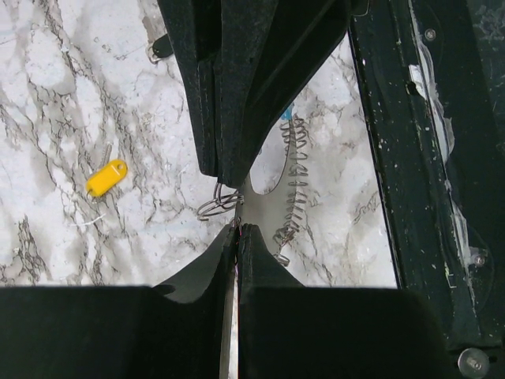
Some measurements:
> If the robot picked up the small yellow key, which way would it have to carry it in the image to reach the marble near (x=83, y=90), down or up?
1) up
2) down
1
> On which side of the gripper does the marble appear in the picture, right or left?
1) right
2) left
2
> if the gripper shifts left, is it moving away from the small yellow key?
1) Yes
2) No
2
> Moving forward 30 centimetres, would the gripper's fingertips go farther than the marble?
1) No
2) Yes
2
